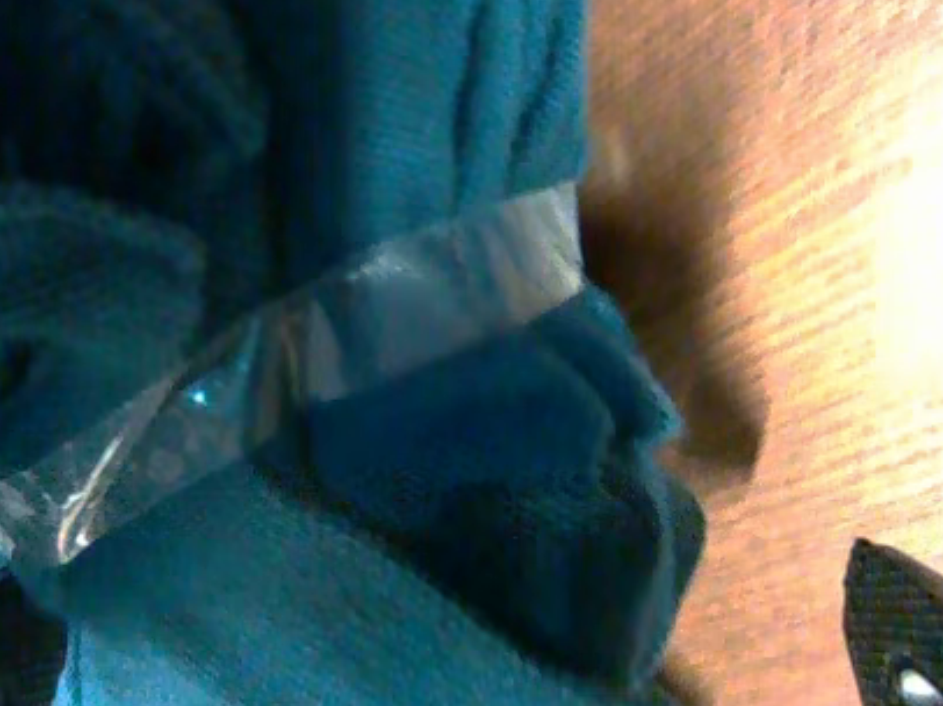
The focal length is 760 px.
Give the straight-line distance between the blue garment @ column 386, row 577 and the tool tip. Round it.
1 centimeter
